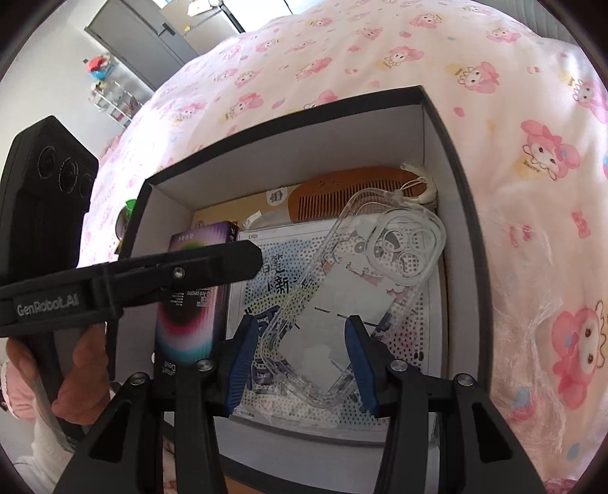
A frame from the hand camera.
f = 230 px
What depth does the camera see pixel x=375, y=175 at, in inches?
7.2 in
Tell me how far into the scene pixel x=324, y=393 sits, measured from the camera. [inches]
5.6 in
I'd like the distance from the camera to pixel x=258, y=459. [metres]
0.146 m
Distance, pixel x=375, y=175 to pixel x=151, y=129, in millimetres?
691 mm
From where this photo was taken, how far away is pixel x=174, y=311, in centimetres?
21.5 cm
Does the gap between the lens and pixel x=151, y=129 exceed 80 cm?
no
